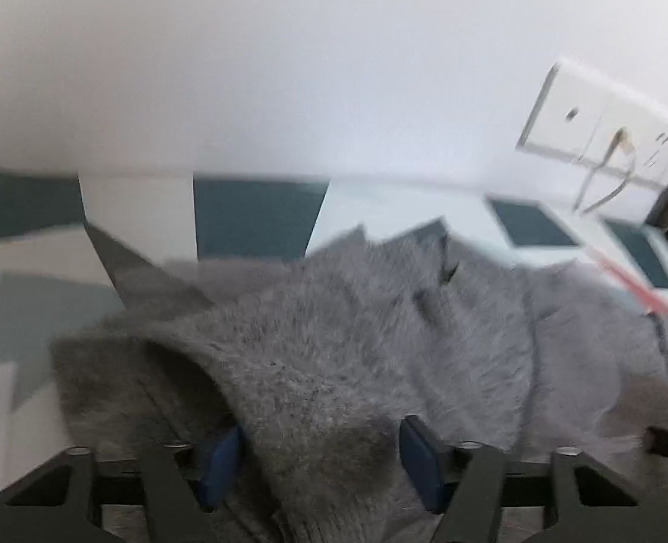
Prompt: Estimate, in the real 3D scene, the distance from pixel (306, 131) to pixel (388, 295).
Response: Approximately 163 mm.

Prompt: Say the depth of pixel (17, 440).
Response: Somewhere near 163 mm.

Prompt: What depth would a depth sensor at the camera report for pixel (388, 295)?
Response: Roughly 270 mm.

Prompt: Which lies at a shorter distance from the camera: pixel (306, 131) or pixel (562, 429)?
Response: Pixel (562, 429) is closer to the camera.

